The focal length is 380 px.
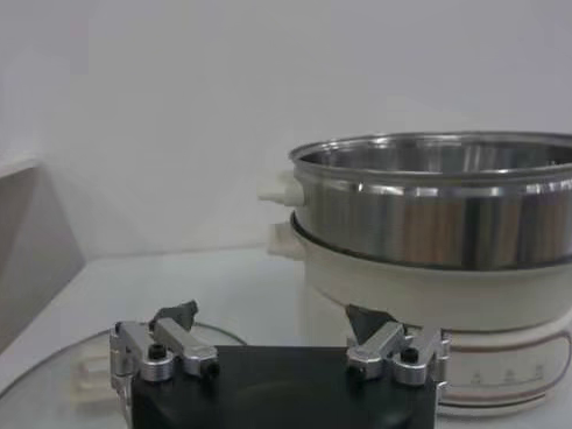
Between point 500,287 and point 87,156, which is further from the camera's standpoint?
point 87,156

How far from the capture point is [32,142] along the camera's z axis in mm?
673

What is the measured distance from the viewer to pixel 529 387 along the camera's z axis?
1.070ft

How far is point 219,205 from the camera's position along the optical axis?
0.726m

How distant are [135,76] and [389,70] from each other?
1.471 feet

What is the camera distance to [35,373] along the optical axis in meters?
0.430

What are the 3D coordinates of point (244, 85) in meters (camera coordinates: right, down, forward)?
(-0.076, -0.228, 0.677)

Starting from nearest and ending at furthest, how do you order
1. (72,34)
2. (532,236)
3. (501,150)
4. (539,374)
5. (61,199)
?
(532,236), (539,374), (501,150), (72,34), (61,199)

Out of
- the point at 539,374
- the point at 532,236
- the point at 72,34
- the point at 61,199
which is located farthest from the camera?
the point at 61,199

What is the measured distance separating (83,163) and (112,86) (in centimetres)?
15.2

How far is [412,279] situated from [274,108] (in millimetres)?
471

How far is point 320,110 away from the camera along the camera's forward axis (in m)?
0.697

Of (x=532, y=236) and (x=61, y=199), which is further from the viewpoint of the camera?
(x=61, y=199)

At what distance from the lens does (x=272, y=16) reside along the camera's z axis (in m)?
0.652

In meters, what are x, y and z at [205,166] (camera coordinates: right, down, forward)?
(-0.151, -0.090, 0.706)

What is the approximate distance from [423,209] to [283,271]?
38.5 centimetres

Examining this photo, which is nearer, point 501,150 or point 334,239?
point 334,239

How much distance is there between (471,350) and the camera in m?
0.308

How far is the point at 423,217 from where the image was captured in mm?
289

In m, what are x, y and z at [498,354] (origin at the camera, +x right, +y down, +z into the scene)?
(0.164, 0.109, 0.308)

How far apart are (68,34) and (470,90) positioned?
713mm

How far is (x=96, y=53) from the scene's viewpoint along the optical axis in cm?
64.5

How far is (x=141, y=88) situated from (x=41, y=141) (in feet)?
0.705
